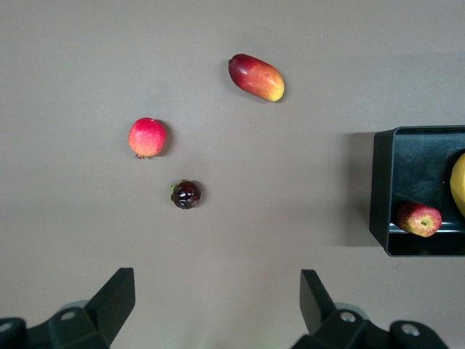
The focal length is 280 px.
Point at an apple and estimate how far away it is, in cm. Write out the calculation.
Location: (420, 219)
Edge pixels: (413, 234), (423, 204)
Size in pixels = √((423 - 413)² + (234 - 204)²) = 32 px
Actual size ≈ 6.1 cm
Distance = focal length × actual size / size in pixels = 280 × 6.1 / 32 = 53.4 cm
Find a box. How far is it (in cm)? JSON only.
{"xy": [378, 190], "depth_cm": 56.3}
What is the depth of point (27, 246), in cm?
67.8
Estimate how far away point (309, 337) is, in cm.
8.6
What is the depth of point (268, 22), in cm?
56.7
